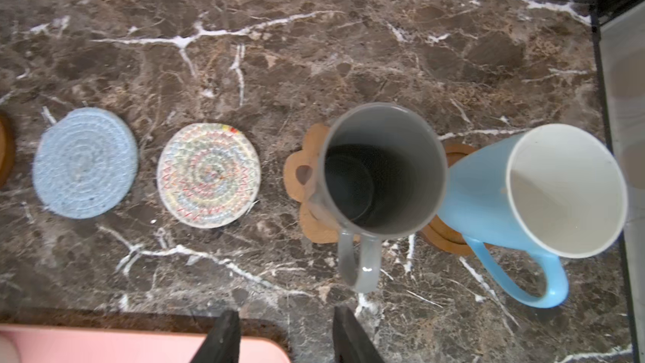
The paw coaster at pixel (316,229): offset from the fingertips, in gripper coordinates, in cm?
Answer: Right: 3 cm / down: 8 cm / forward: 15 cm
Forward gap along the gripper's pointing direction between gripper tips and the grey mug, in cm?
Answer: 16 cm
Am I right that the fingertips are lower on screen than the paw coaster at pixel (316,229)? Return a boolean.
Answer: True
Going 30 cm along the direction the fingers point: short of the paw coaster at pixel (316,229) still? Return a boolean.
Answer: False
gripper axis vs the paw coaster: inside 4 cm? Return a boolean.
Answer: False
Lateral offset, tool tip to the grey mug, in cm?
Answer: Right: 9 cm
